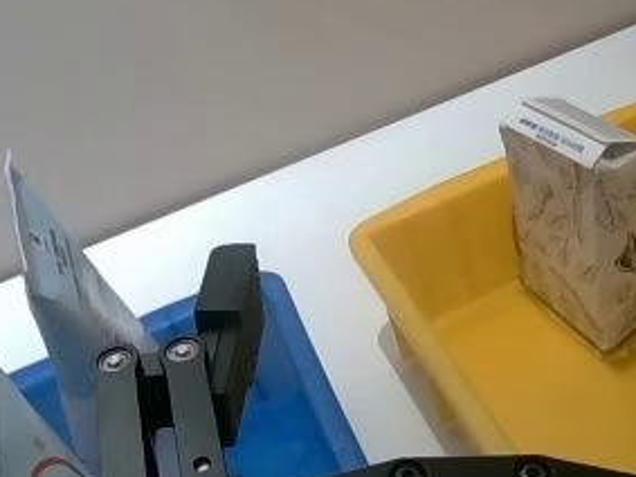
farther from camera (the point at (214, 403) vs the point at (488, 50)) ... The point at (488, 50).
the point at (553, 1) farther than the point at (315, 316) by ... 5 inches.
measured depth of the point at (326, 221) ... 21 inches.
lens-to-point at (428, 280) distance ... 17 inches.
